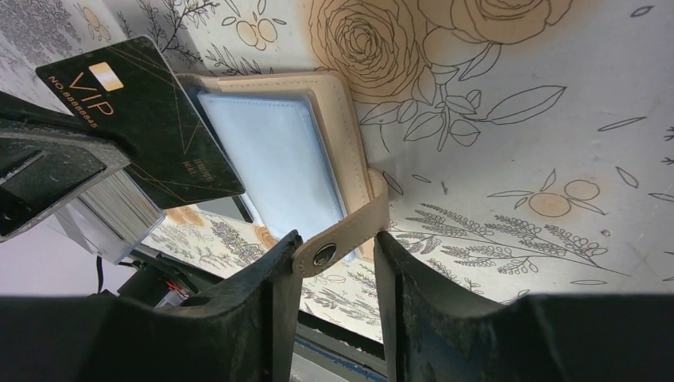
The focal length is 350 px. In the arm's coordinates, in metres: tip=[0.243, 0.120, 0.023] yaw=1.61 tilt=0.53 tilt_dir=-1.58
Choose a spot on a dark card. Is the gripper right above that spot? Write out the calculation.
Dark card: at (115, 85)
Going straight down, the gripper lands at: (354, 214)
Error right in the picture ≈ -0.099 m
Error up in the picture ≈ 0.049 m
Picture right, in the arm's axes = (cos(yaw), sin(yaw)) = (cos(1.61), sin(1.61)) = (-0.039, 0.999)
Picture up, in the arm's axes = (-sin(yaw), cos(yaw)) = (-0.999, -0.039)
Move = error right × picture right + error up × picture up = -0.099 × (-0.039, 0.999) + 0.049 × (-0.999, -0.039) = (-0.045, -0.101) m
Goal = tip + move = (0.243, 0.120) + (-0.045, -0.101) = (0.198, 0.019) m
Distance to move = √((-0.045)² + (-0.101)²) = 0.111 m
Lined up (within 0.02 m)? 0.111 ≥ 0.02, so no
